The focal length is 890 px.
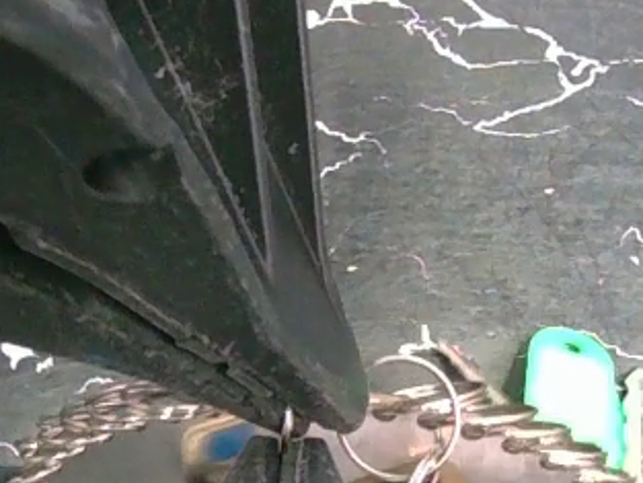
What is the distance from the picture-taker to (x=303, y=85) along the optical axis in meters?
0.14

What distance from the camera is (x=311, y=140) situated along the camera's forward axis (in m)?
0.14

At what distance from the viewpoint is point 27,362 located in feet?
0.77

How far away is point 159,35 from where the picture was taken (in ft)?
0.36

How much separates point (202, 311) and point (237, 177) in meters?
0.02

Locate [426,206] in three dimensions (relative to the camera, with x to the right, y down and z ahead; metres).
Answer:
(0.028, -0.009, 0.244)

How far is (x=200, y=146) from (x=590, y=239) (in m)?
0.16

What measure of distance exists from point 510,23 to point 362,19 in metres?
0.04

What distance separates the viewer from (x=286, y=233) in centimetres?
13.0

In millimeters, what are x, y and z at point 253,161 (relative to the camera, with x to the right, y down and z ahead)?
(-9, -10, 115)

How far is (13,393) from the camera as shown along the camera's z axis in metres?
0.23

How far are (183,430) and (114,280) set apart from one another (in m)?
0.08

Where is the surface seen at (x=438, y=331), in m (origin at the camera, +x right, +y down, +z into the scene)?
(0.031, 0.024, 0.234)

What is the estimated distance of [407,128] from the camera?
0.824ft

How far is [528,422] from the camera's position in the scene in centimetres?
16.5

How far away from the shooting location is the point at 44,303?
0.313 ft
